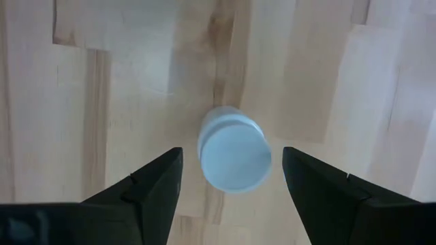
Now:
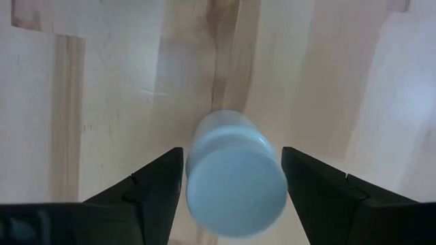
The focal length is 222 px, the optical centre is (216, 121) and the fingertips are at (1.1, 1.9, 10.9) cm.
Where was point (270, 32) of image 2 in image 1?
[258, 42]
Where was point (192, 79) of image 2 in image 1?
[197, 81]
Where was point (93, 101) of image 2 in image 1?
[117, 102]
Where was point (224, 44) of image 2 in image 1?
[222, 52]
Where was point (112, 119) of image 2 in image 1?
[132, 116]
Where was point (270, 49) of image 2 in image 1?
[259, 55]
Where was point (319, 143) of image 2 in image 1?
[301, 131]
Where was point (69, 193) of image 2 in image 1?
[97, 183]
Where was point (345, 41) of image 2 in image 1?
[318, 48]
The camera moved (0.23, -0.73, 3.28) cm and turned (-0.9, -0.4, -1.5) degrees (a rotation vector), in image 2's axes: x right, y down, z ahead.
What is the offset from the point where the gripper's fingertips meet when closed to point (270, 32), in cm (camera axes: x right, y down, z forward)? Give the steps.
Match in image 1: (258, 42)
Lens distortion: small
Without the rotation = (258, 42) rotated by (0.9, 0.4, 1.5) degrees = (262, 39)
Shift in x = 262 - 270 = -8 px, too small to triangulate
Estimated depth ≈ 13.4 cm
Right of the camera = (x - centre x) · depth / focal length = (270 - 216) · 13.4 / 222 = 3.3 cm
Down from the camera = (y - centre y) · depth / focal length = (32 - 121) · 13.4 / 222 = -5.4 cm
Offset = (right, down, depth) - fingertips = (3.3, -5.4, 13.4) - (1.1, 1.9, 10.9) = (2.2, -7.3, 2.5) cm
Between the fingers? no
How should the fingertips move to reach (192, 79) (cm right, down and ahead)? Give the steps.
Match in image 1: (197, 81)
Lens distortion: small
Without the rotation = (197, 81) rotated by (0.9, 0.4, 1.5) degrees = (200, 77)
Shift in x = 200 - 192 = 8 px, too small to triangulate
Estimated depth ≈ 13.8 cm
Right of the camera = (x - centre x) · depth / focal length = (192 - 216) · 13.8 / 222 = -1.5 cm
Down from the camera = (y - centre y) · depth / focal length = (79 - 121) · 13.8 / 222 = -2.6 cm
Offset = (right, down, depth) - fingertips = (-1.5, -2.6, 13.8) - (1.1, 1.9, 10.9) = (-2.6, -4.5, 2.9) cm
Between the fingers? no
